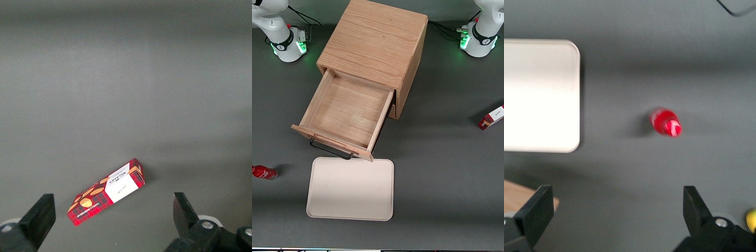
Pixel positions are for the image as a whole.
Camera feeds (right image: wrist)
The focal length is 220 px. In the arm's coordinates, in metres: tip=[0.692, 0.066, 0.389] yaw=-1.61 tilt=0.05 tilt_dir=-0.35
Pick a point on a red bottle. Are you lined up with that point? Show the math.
Red bottle: at (666, 123)
Spot straight below the gripper: (623, 122)
Error right in the image ≈ 0.075 m
Error up in the image ≈ 0.018 m
Image right, in the arm's axes = (cos(yaw), sin(yaw)) = (cos(-1.61), sin(-1.61)) = (-0.039, -0.999)
Image up, in the arm's axes = (-sin(yaw), cos(yaw)) = (0.999, -0.039)
Move = error right × image right + error up × image up = 0.075 × (-0.039, -0.999) + 0.018 × (0.999, -0.039) = (0.015, -0.076) m
Goal = tip + move = (0.692, 0.066) + (0.015, -0.076) = (0.707, -0.010) m
Length of the move = √(0.015² + (-0.076)²) = 0.077 m
Lined up (within 0.02 m)? 0.077 ≥ 0.02, so no
